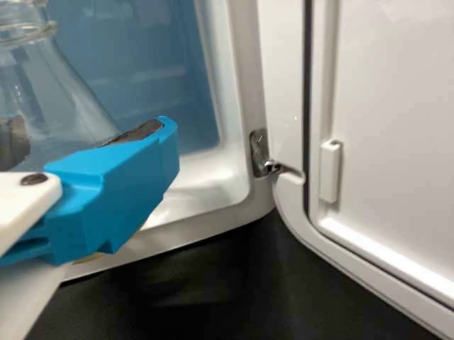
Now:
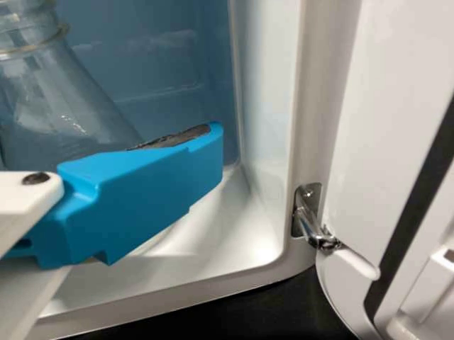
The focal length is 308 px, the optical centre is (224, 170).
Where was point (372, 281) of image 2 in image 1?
[303, 185]
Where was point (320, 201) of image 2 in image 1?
[266, 141]
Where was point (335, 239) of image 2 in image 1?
[277, 163]
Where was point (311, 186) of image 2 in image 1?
[259, 133]
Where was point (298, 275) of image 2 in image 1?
[266, 216]
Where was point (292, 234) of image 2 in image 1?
[255, 175]
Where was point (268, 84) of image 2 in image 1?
[224, 68]
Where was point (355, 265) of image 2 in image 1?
[292, 178]
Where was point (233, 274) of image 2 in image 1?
[215, 211]
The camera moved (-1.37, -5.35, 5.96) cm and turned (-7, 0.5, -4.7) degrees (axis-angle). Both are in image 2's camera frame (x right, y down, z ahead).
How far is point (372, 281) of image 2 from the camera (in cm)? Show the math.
In image 1: (303, 185)
Lens distortion: small
Without the rotation = (303, 185) rotated by (7, -0.5, 4.7) degrees = (300, 154)
Disparity in y = 154 - 281 = -127 px
Pixels from centre = 154 - 170 = -16 px
Depth = (focal length × move down - pixels from centre × move ahead) / disparity = (308 × (-5.35) - (-16) × 5.96) / (-127) = (-1647.8 - (-95.36)) / (-127) = -1552.44 / (-127) = 12.2 cm
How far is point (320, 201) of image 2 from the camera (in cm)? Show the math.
In image 1: (266, 141)
Lens distortion: small
Without the rotation = (266, 141) rotated by (7, -0.5, 4.7) degrees = (268, 106)
Disparity in y = 106 - 201 = -95 px
Pixels from centre = 106 - 170 = -64 px
Depth = (focal length × move down - pixels from centre × move ahead) / disparity = (308 × (-5.35) - (-64) × 5.96) / (-95) = (-1647.8 - (-381.44)) / (-95) = -1266.36 / (-95) = 13.3 cm
